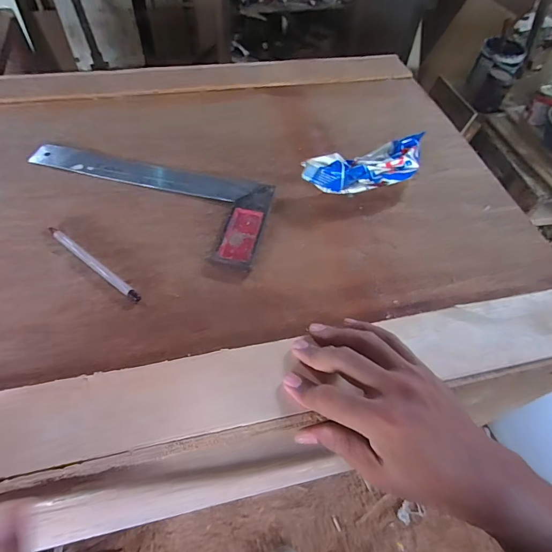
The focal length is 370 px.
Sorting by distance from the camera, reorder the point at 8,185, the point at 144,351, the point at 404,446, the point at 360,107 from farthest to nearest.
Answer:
the point at 360,107 > the point at 8,185 > the point at 144,351 > the point at 404,446

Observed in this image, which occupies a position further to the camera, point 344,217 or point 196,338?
point 344,217

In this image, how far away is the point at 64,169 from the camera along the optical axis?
448 mm

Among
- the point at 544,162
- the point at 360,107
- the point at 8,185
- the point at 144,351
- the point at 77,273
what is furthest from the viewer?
the point at 544,162

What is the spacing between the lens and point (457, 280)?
39.5 centimetres

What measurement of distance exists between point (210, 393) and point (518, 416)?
181.9 cm

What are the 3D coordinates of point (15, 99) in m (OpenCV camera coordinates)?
(-0.364, -0.246, 0.520)

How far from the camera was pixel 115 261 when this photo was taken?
1.252 ft

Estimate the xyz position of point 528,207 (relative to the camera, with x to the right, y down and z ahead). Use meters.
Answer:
(0.966, -0.263, 1.426)

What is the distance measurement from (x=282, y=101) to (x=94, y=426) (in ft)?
1.64

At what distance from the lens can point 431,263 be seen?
1.323ft

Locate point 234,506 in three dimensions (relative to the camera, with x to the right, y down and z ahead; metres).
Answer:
(-0.152, 0.844, 1.364)

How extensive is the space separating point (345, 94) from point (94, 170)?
395 millimetres

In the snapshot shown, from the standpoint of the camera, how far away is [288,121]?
540 mm

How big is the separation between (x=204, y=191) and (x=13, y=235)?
0.20 m

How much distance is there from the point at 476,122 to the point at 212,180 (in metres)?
1.69

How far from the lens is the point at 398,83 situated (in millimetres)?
619

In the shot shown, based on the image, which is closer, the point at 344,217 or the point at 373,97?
the point at 344,217

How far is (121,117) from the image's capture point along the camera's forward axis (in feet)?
1.69

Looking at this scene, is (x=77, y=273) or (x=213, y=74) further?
(x=213, y=74)

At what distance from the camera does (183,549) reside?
129.6 cm

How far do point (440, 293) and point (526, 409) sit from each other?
5.312 feet

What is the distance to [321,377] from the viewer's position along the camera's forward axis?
0.32m
